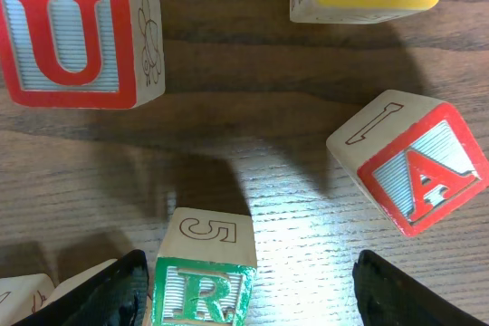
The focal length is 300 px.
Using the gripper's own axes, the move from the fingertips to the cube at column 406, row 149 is 0.042 m right, 0.042 m up and 0.000 m back.
